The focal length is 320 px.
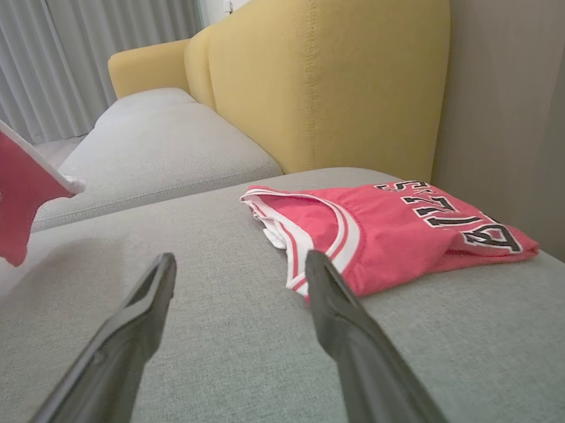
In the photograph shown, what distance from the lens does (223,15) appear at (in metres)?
2.299

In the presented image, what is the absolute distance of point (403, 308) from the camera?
0.237m

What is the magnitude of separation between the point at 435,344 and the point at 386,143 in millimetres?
525

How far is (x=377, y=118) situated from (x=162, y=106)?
3.811ft

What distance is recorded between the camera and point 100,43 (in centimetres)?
297.2

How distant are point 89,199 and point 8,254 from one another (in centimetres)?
33.2

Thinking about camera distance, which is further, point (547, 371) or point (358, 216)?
point (358, 216)

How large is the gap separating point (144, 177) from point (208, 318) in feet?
1.568

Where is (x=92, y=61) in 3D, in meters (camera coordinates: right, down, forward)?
(-1.847, -1.482, 2.994)

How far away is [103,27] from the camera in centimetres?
293.6

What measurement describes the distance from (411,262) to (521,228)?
494 mm

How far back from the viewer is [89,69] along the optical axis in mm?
3011

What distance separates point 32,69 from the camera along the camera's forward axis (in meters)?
2.818

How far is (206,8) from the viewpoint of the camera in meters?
2.831

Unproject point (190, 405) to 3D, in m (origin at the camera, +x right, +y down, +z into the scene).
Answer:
(-0.053, 0.113, 0.172)

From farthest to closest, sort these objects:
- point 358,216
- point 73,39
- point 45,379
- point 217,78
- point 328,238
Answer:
1. point 73,39
2. point 217,78
3. point 358,216
4. point 328,238
5. point 45,379

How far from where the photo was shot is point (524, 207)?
0.610m

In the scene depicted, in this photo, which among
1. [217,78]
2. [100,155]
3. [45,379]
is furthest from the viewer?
[217,78]

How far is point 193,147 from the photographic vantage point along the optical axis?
74.4cm

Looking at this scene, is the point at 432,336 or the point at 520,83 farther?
the point at 520,83

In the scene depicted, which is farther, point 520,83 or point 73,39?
point 73,39

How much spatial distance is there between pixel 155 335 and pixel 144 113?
4.813 feet

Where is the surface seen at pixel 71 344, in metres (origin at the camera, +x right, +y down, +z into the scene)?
(-0.152, 0.096, 0.206)
